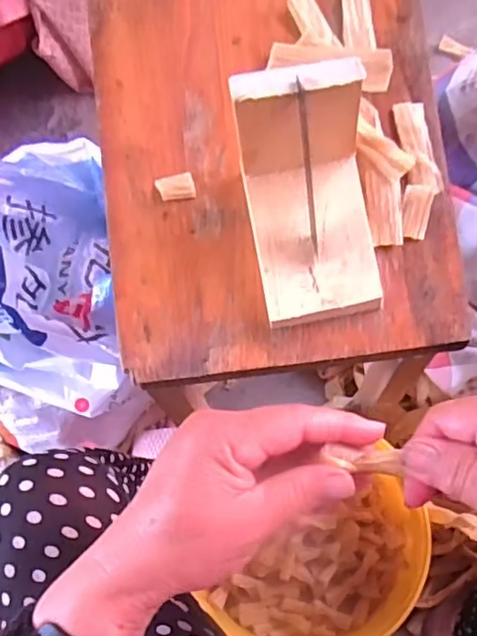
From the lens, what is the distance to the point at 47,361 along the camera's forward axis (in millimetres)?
691

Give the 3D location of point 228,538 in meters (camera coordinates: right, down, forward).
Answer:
(-0.005, 0.096, 0.244)

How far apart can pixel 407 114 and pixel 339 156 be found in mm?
64

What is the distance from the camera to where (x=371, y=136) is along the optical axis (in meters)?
0.46

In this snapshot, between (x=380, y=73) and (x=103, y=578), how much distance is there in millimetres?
384

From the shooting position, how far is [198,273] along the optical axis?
17.29 inches

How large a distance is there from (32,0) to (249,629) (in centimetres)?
81.5

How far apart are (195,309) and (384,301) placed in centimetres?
12.9

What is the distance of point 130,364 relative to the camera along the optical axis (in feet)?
1.36

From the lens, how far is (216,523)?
0.24 meters

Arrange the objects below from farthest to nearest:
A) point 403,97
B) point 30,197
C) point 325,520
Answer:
point 30,197 → point 325,520 → point 403,97

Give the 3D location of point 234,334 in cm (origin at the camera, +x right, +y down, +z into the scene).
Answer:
(-0.3, 1.7, 42.0)

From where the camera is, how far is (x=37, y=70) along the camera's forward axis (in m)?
1.02

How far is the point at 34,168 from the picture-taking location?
710 mm

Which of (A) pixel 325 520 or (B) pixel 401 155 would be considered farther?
(A) pixel 325 520

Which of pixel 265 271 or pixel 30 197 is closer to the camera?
pixel 265 271

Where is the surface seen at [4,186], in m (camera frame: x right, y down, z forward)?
(-0.241, -0.120, 0.683)

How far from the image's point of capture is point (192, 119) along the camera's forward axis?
483 mm

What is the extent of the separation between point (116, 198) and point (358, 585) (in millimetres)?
435

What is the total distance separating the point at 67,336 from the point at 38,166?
0.20 m

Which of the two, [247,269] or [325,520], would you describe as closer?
[247,269]

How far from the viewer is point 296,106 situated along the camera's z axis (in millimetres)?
401

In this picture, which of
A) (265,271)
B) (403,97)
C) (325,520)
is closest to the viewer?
(265,271)
